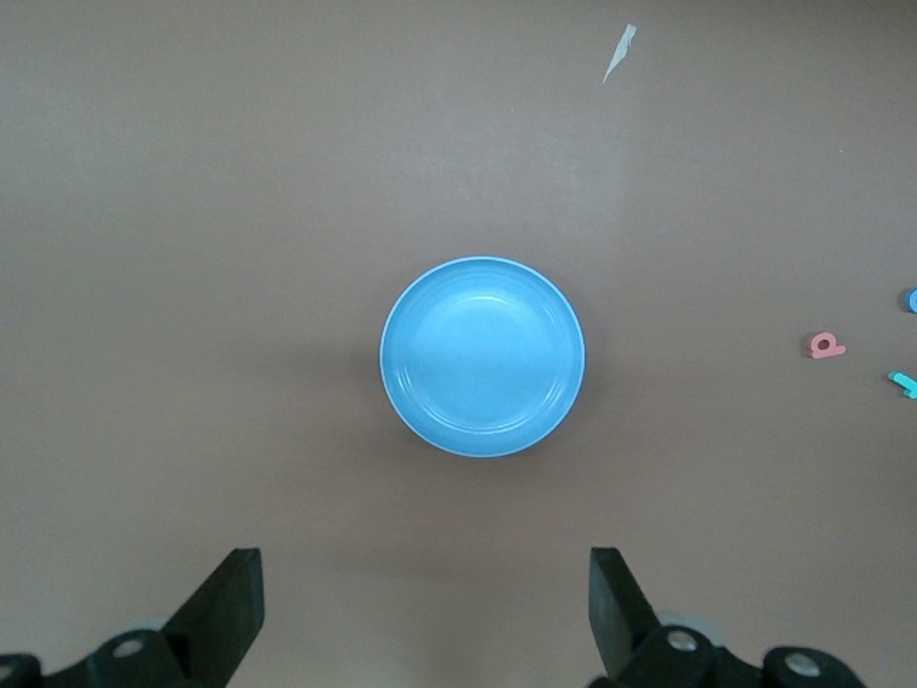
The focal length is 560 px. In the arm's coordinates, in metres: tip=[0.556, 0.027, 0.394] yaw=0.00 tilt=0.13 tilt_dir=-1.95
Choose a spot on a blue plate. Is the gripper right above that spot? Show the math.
Blue plate: at (482, 351)
Where the gripper would land: (471, 330)
Gap right in the image ≈ 0.010 m
Gap up in the image ≈ -0.021 m
Image right, in the arm's axes = (cos(yaw), sin(yaw)) = (cos(0.00), sin(0.00)) = (1.000, 0.000)
Image up, in the arm's axes = (-sin(yaw), cos(yaw)) = (0.000, 1.000)
Move = gap right × image right + gap up × image up = 0.010 × (1.000, 0.000) + (-0.021) × (0.000, 1.000) = (0.010, -0.021) m
Target = tip + move = (0.556, 0.027) + (0.010, -0.021) = (0.566, 0.006) m
Length of the move = √(0.010² + (-0.021)²) = 0.023 m
Lined up (within 0.02 m)? 0.023 ≥ 0.02, so no
